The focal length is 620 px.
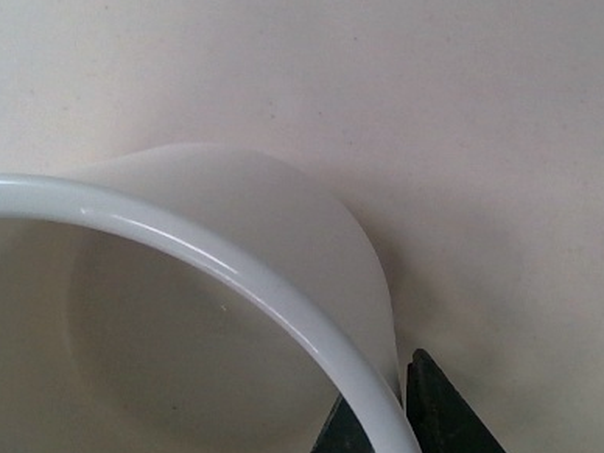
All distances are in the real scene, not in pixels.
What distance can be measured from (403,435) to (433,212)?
9.0 centimetres

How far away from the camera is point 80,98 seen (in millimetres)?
155

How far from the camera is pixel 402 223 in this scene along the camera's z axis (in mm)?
153

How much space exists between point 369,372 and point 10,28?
13.3 cm

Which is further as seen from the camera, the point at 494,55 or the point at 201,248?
the point at 494,55

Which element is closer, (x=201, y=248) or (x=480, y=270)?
(x=201, y=248)

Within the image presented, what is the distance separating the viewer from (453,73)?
14.8 centimetres

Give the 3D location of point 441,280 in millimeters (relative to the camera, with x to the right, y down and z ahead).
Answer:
(35, 14, 154)

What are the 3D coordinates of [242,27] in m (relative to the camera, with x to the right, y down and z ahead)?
(-0.014, -0.048, 0.150)

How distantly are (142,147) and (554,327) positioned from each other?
0.113 metres

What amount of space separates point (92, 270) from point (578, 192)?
122 mm

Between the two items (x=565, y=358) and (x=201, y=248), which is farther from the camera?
(x=565, y=358)

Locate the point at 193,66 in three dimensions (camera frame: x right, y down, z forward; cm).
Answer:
(-2.6, -3.9, 15.2)

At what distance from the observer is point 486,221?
0.151 metres

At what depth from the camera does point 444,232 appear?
0.152 metres

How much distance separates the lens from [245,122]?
15.3 cm

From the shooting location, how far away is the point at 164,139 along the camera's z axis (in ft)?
0.508

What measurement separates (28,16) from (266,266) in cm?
12.2

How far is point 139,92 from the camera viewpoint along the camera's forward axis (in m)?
0.154

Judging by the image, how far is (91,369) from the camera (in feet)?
0.521

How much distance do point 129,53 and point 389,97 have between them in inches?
2.51
